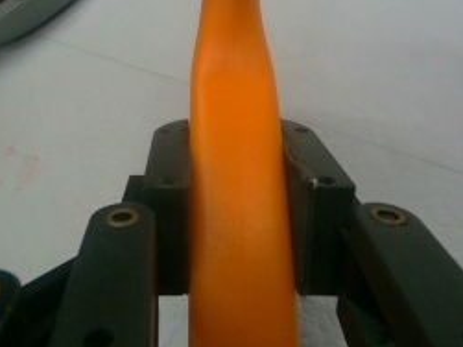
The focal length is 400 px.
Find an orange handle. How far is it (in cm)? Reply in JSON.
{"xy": [242, 288], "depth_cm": 7.6}
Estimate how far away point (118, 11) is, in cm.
31.8
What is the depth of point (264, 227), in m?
0.081
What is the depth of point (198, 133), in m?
0.092
